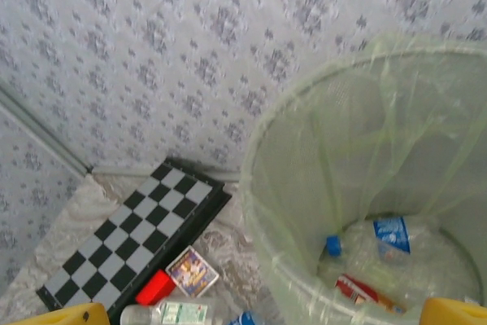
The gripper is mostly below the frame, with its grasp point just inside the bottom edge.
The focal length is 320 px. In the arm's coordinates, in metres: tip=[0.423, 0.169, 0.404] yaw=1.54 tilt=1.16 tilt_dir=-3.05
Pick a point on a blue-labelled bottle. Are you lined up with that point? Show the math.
Blue-labelled bottle: at (392, 236)
Going straight down, the gripper lands: below the picture
Gap right in the picture ≈ 0.097 m
Gap up in the picture ≈ 0.200 m
Picture right, in the arm's axes = (cos(yaw), sin(yaw)) = (cos(1.54), sin(1.54)) = (0.031, 1.000)
Picture up, in the arm's axes = (-sin(yaw), cos(yaw)) = (-1.000, 0.031)
Move = gap right × picture right + gap up × picture up = 0.097 × (0.031, 1.000) + 0.200 × (-1.000, 0.031) = (-0.197, 0.103) m
Goal = tip + move = (0.423, 0.169) + (-0.197, 0.103) = (0.226, 0.272) m
Length of the move = √((-0.197)² + 0.103²) = 0.222 m
Lined up (within 0.02 m)? 0.222 ≥ 0.02, so no
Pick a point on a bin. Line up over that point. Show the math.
Bin: at (272, 244)
Going straight down, the gripper lands: below the picture
Gap right in the picture ≈ -0.020 m
Gap up in the picture ≈ 0.082 m
Picture right, in the arm's axes = (cos(yaw), sin(yaw)) = (cos(1.54), sin(1.54)) = (0.031, 1.000)
Picture up, in the arm's axes = (-sin(yaw), cos(yaw)) = (-1.000, 0.031)
Move = gap right × picture right + gap up × picture up = -0.020 × (0.031, 1.000) + 0.082 × (-1.000, 0.031) = (-0.083, -0.017) m
Goal = tip + move = (0.423, 0.169) + (-0.083, -0.017) = (0.340, 0.152) m
Length of the move = √((-0.083)² + (-0.017)²) = 0.085 m
Lined up before moving (within 0.02 m)? 0.085 ≥ 0.02, so no
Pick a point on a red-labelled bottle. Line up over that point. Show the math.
Red-labelled bottle: at (362, 293)
Going straight down, the gripper lands: below the picture
Gap right in the picture ≈ 0.041 m
Gap up in the picture ≈ 0.128 m
Picture right, in the arm's axes = (cos(yaw), sin(yaw)) = (cos(1.54), sin(1.54)) = (0.031, 1.000)
Picture up, in the arm's axes = (-sin(yaw), cos(yaw)) = (-1.000, 0.031)
Move = gap right × picture right + gap up × picture up = 0.041 × (0.031, 1.000) + 0.128 × (-1.000, 0.031) = (-0.127, 0.045) m
Goal = tip + move = (0.423, 0.169) + (-0.127, 0.045) = (0.296, 0.214) m
Length of the move = √((-0.127)² + 0.045²) = 0.135 m
Lined up before moving (within 0.02 m)? 0.135 ≥ 0.02, so no
